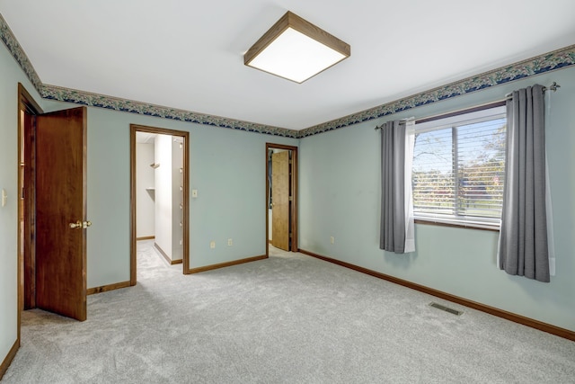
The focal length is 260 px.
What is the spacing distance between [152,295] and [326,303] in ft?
6.69

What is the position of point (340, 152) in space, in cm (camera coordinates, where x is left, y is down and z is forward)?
(-87, -64, 426)

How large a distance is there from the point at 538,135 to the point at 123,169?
4.43 meters

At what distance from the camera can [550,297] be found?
2285 millimetres

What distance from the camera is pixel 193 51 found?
216 centimetres

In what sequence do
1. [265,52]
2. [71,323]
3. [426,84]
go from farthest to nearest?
1. [426,84]
2. [71,323]
3. [265,52]

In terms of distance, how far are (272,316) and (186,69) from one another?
252 cm

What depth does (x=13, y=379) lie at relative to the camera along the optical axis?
1714 mm

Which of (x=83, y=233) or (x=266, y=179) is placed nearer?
(x=83, y=233)

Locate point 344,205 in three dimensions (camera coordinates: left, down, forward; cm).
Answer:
(-92, 22, 423)

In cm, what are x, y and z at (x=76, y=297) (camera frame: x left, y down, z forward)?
(199, 99, 247)

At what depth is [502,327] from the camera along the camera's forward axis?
2.38 m

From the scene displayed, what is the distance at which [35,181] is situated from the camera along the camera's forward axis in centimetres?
264

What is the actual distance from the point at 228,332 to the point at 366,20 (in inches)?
105

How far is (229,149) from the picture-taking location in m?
4.26

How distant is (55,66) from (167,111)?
4.31ft

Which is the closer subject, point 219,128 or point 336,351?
point 336,351

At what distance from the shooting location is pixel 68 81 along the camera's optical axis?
2781 millimetres

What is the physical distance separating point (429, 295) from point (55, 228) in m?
4.10

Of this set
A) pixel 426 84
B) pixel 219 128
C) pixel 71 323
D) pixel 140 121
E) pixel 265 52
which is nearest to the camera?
pixel 265 52

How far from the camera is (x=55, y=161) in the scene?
8.43 ft

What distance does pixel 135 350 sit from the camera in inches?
80.0

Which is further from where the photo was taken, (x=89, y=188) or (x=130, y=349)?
(x=89, y=188)
